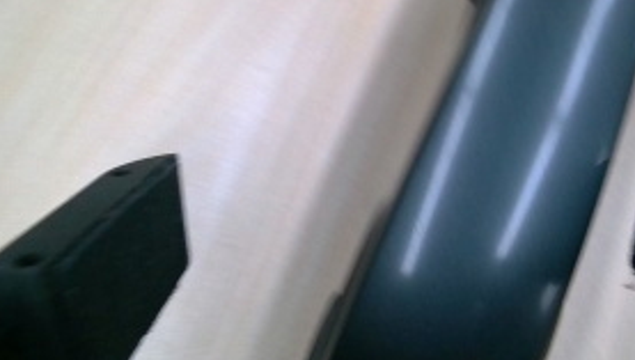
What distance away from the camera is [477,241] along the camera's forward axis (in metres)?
0.09

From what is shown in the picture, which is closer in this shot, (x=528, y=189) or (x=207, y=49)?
(x=528, y=189)

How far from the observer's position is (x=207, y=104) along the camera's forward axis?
18.9 centimetres

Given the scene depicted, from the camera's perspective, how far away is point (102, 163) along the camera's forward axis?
183 millimetres

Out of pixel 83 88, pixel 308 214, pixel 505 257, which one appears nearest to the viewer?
pixel 505 257

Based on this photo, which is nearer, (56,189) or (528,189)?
(528,189)

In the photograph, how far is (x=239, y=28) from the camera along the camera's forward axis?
0.20 meters

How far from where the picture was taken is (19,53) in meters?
0.20

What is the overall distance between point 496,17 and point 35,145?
162mm

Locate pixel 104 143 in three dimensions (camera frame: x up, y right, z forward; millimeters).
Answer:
(13, -74, 185)

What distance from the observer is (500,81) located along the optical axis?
9.6 cm

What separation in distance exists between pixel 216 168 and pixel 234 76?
0.122ft

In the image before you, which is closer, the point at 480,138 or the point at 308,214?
the point at 480,138

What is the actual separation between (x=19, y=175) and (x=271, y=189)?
86mm

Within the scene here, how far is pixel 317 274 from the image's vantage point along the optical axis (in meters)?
0.17

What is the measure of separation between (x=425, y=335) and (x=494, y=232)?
0.03 meters

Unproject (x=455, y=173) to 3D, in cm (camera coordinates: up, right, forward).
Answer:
(0.1, 2.6, 9.0)

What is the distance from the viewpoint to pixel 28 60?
199 millimetres

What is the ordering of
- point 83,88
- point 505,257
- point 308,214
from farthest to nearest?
1. point 83,88
2. point 308,214
3. point 505,257

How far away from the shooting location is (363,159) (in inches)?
7.00

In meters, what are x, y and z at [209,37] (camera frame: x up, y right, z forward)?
(0.055, -0.041, 0.199)

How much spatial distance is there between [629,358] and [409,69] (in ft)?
0.41

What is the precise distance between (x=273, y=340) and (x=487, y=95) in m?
0.10
